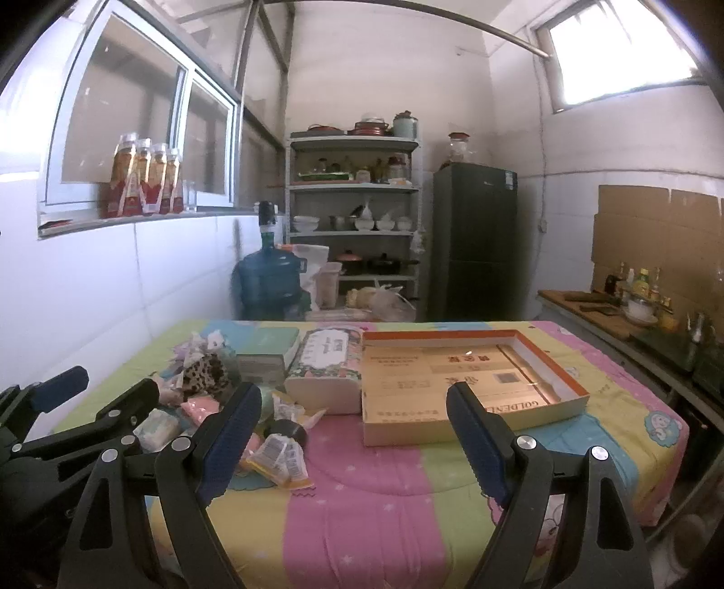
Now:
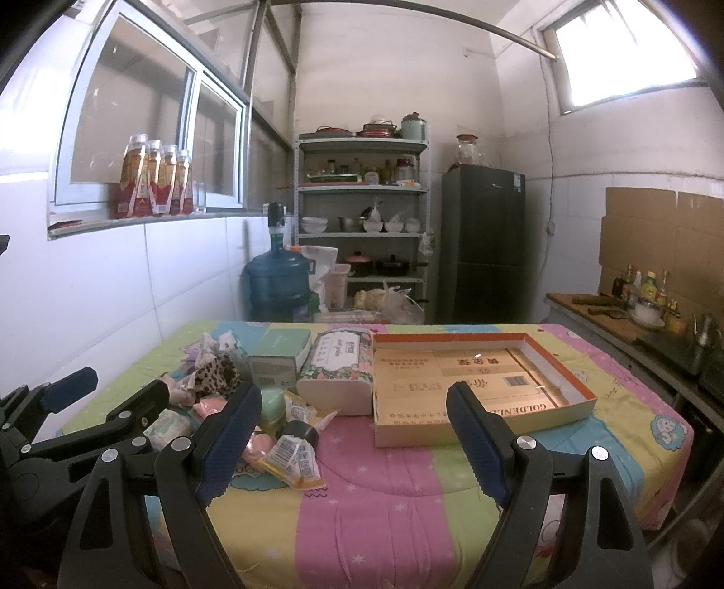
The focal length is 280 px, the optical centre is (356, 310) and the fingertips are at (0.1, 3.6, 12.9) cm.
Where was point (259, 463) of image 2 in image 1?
[246, 462]
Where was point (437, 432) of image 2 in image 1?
[426, 430]
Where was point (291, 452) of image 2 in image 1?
[279, 451]
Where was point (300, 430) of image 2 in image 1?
[288, 429]
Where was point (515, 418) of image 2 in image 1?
[507, 415]
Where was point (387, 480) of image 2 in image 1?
[375, 479]
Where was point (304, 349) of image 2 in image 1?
[292, 347]
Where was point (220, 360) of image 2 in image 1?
[208, 359]
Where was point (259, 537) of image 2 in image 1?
[248, 537]
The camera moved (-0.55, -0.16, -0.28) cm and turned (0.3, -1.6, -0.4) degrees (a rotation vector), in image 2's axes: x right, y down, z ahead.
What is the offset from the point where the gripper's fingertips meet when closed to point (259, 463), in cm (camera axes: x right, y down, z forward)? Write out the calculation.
Match in image 1: (246, 462)
Lens distortion: too large to triangulate
Depth by eye ≈ 20.7 cm
Right of the camera ≈ -8.5 cm
Down from the camera ≈ 13.3 cm
From the fingertips = (right, down, depth) − fingertips = (-8.5, 13.3, 20.7) − (0.1, 3.6, 12.9) = (-8.6, 9.7, 7.8) cm
Is that point where the fingertips would close? no
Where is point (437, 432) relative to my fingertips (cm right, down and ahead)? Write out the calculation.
Match in image 1: (426, 430)
Lens distortion: too large to triangulate
Depth by eye ≈ 25.7 cm
Right of the camera ≈ 8.2 cm
Down from the camera ≈ 12.4 cm
From the fingertips = (right, down, depth) − fingertips = (8.2, 12.4, 25.7) − (0.1, 3.6, 12.9) = (8.1, 8.8, 12.8) cm
Is that point where the fingertips would close? no
